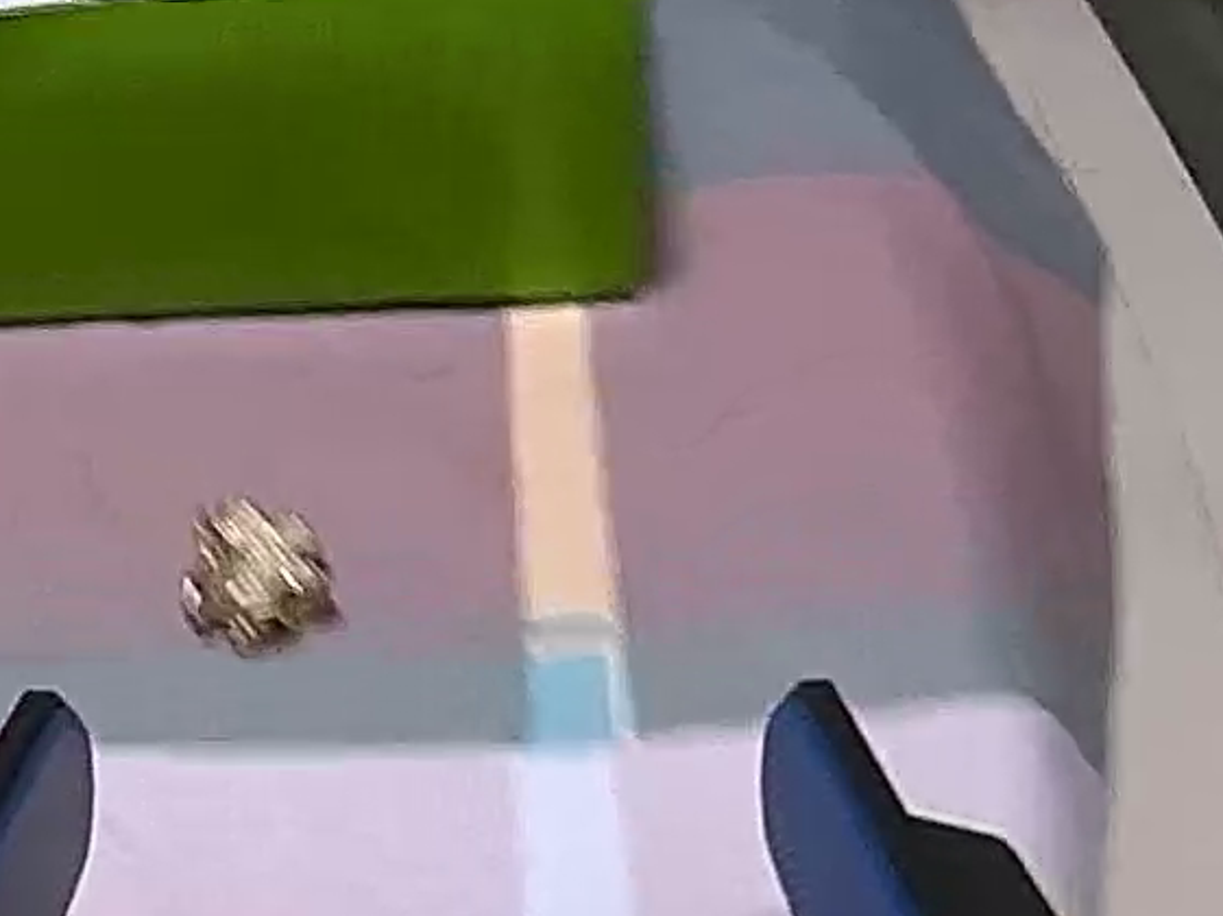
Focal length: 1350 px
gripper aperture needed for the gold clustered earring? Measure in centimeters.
Best guess: 2.5 cm.
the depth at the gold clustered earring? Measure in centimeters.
Depth: 21.0 cm.
